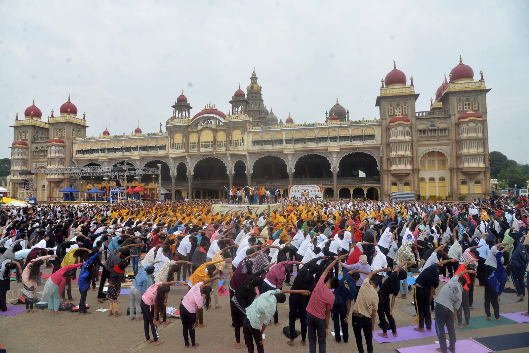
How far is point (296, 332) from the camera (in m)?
5.688
